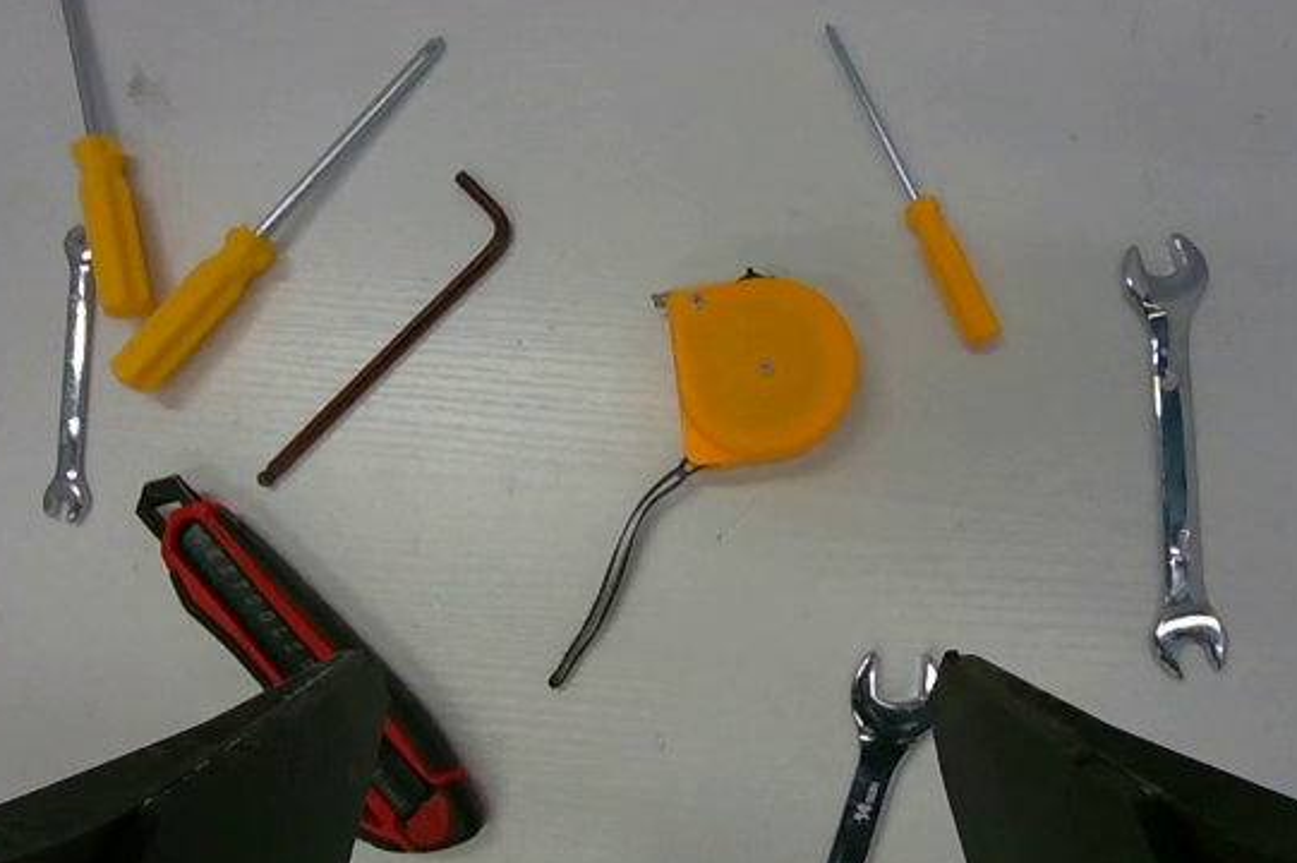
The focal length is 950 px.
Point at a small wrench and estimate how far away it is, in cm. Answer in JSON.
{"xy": [1168, 300], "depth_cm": 29.0}
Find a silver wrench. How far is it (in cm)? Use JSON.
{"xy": [65, 499], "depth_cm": 33.4}
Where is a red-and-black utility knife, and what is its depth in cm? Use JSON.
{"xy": [236, 583], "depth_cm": 30.5}
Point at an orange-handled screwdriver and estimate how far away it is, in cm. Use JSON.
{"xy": [972, 308], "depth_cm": 29.1}
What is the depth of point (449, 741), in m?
0.308
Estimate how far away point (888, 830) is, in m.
0.288
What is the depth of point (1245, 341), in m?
0.287
